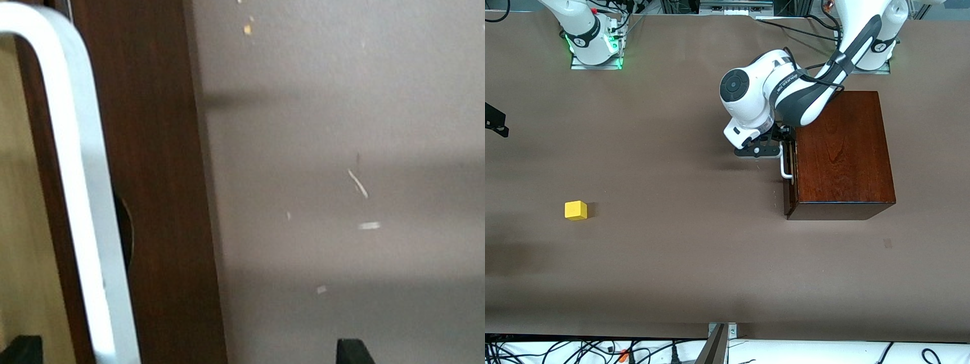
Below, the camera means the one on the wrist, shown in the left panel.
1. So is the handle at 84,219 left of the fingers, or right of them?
left
